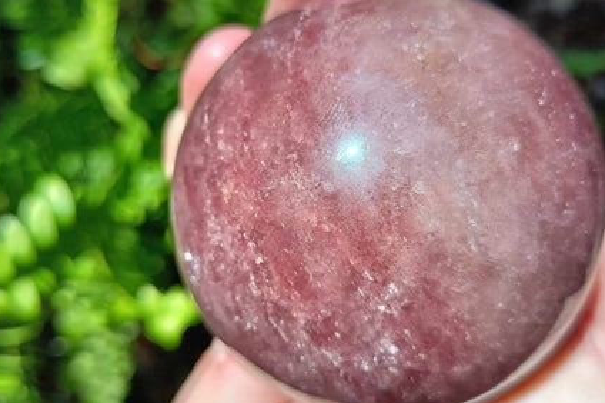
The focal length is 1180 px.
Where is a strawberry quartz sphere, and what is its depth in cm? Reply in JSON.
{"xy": [390, 202], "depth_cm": 19.5}
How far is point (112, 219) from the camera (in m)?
0.251
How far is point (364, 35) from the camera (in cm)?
20.5
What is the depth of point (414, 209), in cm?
19.4
